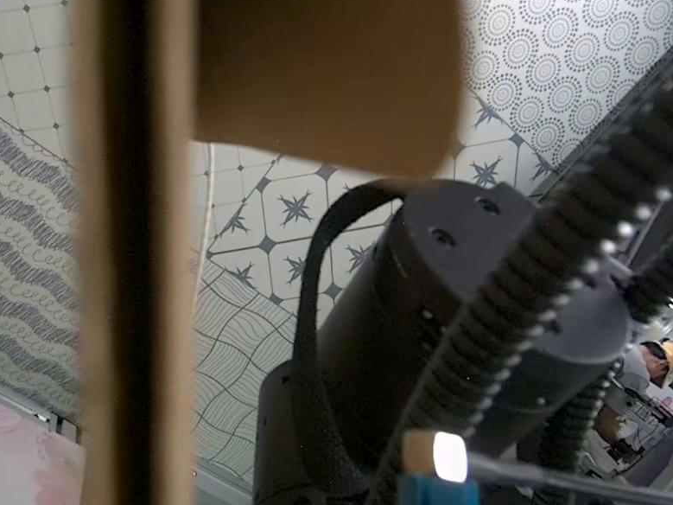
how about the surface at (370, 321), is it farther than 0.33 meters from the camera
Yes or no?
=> no
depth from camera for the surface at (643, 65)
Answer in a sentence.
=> Its depth is about 0.816 meters.
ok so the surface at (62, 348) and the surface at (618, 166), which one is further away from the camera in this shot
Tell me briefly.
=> The surface at (62, 348), by depth.
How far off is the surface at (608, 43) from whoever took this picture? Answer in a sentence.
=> It's 0.786 meters away.
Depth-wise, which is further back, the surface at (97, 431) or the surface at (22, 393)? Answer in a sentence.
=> It's the surface at (22, 393).
